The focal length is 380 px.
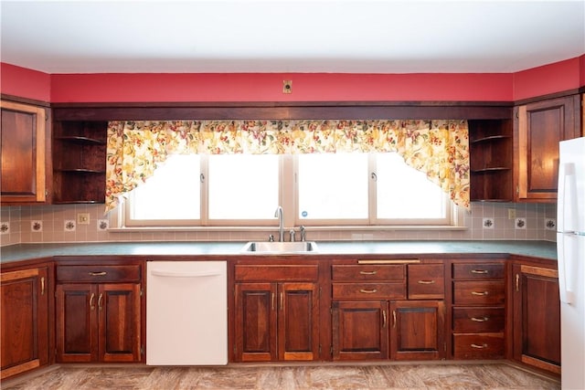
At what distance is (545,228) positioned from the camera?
3.43 metres

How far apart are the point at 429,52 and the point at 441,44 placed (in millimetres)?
142

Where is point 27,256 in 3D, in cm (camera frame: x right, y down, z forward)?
(-193, 45, 276)

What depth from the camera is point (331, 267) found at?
2.82m

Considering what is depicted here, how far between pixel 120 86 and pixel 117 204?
1006 millimetres

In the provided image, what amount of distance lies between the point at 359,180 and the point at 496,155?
3.94ft

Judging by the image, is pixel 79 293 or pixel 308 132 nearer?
pixel 79 293

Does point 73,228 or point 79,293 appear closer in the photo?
point 79,293

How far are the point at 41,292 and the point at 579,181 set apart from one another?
3.62 meters

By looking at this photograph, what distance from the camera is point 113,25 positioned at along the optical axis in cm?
231

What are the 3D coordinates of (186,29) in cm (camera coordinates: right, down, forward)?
(-66, -104, 238)

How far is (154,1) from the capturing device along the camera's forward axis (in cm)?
207

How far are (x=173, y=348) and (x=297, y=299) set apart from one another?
3.22 ft

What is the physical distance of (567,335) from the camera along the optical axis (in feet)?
7.76

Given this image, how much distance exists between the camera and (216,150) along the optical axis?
3.32m

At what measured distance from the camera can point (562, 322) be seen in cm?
240

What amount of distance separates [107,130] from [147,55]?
3.07ft

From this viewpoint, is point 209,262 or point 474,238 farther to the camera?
point 474,238

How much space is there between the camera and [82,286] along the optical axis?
2801 mm

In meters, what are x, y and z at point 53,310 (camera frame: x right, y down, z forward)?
(-1.76, 0.85, 2.79)

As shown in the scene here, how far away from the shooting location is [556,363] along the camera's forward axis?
8.48 feet
